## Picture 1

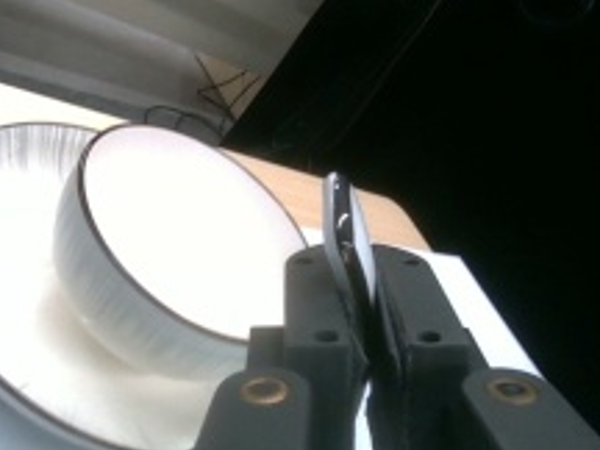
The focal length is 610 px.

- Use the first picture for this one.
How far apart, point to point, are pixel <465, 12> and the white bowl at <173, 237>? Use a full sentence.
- The segment joining pixel <465, 12> and the white bowl at <173, 237> has a length of 1.30 m.
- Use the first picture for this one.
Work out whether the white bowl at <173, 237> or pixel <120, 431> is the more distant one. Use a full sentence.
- Out of the white bowl at <173, 237> and pixel <120, 431>, the one further from the camera is the white bowl at <173, 237>.
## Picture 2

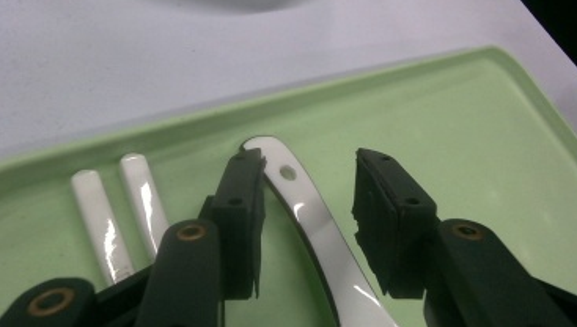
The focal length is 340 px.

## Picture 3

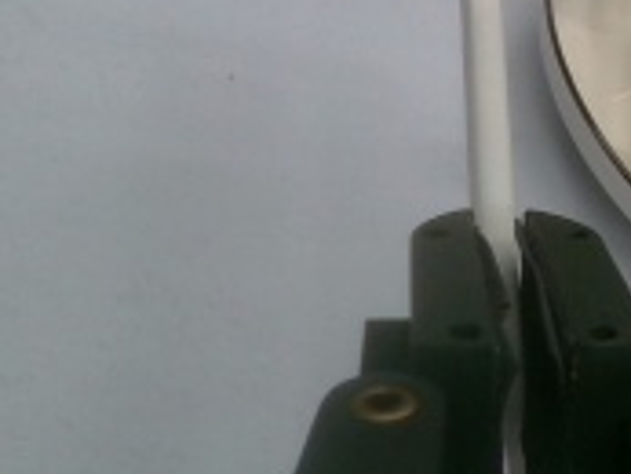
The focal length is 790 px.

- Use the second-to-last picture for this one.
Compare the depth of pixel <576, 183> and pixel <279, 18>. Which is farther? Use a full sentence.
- Ranking pixel <576, 183> and pixel <279, 18> by depth, the farther comes out as pixel <576, 183>.
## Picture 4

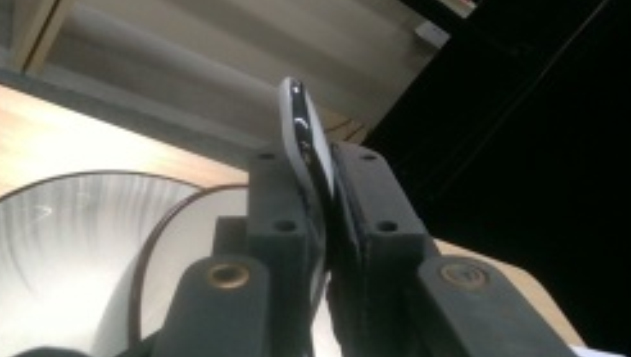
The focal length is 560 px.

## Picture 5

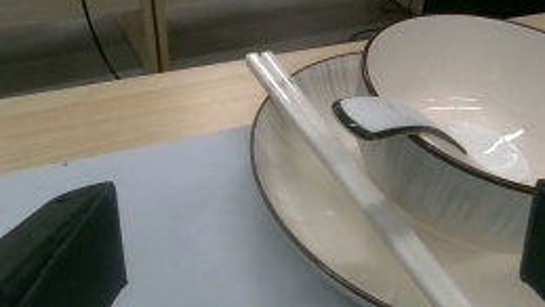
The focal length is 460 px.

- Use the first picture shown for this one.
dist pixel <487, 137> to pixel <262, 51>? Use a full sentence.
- Pixel <262, 51> lies at a distance from pixel <487, 137> of about 0.79 m.
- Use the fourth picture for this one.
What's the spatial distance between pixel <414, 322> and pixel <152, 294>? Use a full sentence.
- The distance separating pixel <414, 322> and pixel <152, 294> is roughly 0.06 m.
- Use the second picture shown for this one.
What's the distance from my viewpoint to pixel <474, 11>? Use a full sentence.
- Pixel <474, 11> sits 0.34 m from the camera.
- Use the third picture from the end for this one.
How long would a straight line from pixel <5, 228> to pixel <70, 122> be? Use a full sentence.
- The distance of pixel <5, 228> from pixel <70, 122> is about 0.03 m.
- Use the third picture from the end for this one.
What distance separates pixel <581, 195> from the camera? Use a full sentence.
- Pixel <581, 195> appears at a camera distance of 0.23 m.
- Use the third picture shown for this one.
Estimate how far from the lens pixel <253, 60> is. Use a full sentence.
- The camera sees pixel <253, 60> at a depth of 0.22 m.
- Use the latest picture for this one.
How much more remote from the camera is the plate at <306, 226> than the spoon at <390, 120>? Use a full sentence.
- The depth offset of the plate at <306, 226> relative to the spoon at <390, 120> is 0.07 m.
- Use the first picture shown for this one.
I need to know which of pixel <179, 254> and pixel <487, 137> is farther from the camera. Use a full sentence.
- Of pixel <179, 254> and pixel <487, 137>, the one farther from the camera is pixel <487, 137>.
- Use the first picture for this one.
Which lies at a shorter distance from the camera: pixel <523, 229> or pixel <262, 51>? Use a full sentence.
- Out of pixel <523, 229> and pixel <262, 51>, closest to the camera is pixel <523, 229>.
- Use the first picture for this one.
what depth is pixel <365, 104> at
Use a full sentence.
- The estimated depth of pixel <365, 104> from the camera is 1.50 m.
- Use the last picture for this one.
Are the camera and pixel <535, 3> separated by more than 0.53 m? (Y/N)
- Y.
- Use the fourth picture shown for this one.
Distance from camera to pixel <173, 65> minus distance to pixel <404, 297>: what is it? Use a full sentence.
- Along the optical axis, pixel <173, 65> is offset behind pixel <404, 297> by 1.73 m.
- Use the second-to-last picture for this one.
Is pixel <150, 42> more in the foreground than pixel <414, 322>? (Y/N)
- N.
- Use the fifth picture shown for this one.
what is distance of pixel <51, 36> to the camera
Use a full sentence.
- Pixel <51, 36> sits 1.63 m from the camera.
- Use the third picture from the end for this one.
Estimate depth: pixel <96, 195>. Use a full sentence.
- Measured from the camera, pixel <96, 195> is 0.19 m away.
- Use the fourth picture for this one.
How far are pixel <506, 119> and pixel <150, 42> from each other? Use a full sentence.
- A string stretched from pixel <506, 119> to pixel <150, 42> would measure 1.12 m.
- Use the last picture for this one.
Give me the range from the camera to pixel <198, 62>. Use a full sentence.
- From the lens, pixel <198, 62> is about 1.64 m away.
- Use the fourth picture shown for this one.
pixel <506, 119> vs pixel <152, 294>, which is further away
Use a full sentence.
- Between pixel <506, 119> and pixel <152, 294>, the one lying at greater depth is pixel <506, 119>.
